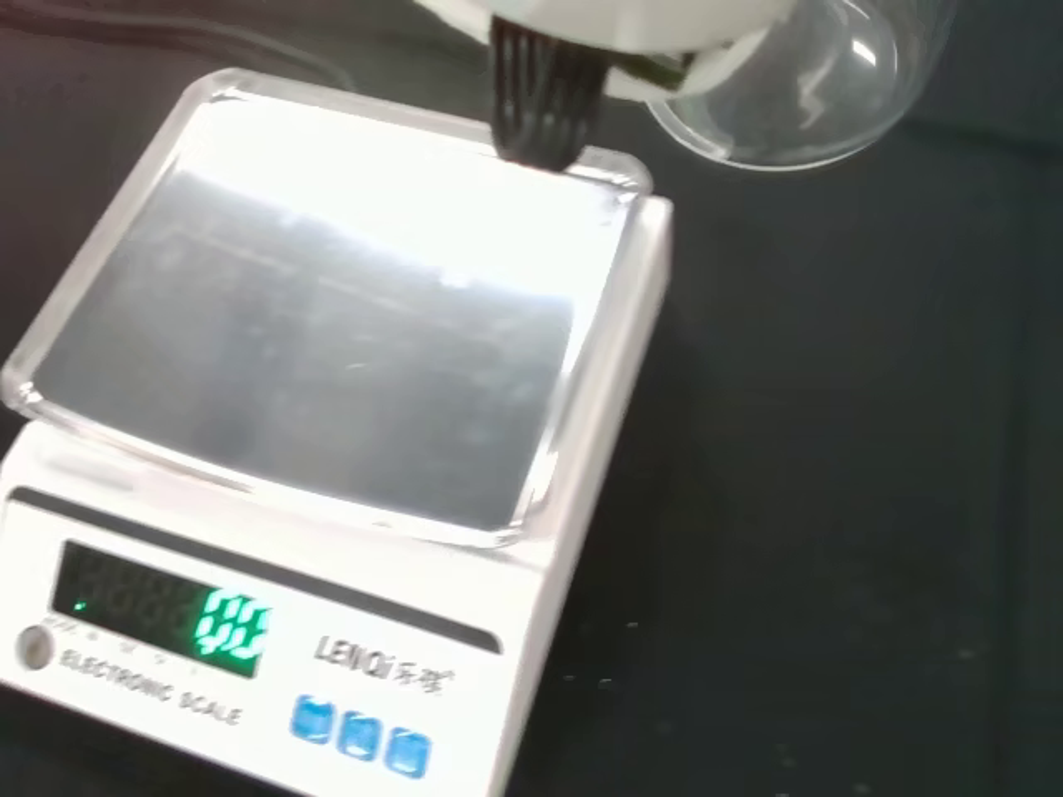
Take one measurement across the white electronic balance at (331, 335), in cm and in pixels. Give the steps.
Real size ≈ 24.1 cm
Opposite edges: (197, 754), (405, 108)
Size in the image = √((405 - 197)² + (754 - 108)²) = 679 px
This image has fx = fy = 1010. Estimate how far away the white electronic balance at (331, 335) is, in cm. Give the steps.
Depth = focal length × real size / size in the image = 1010 × 24.1 / 679 = 35.8 cm
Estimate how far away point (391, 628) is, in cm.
31.8
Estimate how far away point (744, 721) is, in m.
0.35
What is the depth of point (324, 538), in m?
0.33
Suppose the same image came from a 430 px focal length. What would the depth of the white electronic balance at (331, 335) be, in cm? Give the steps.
Depth = focal length × real size / size in the image = 430 × 24.1 / 679 = 15.3 cm
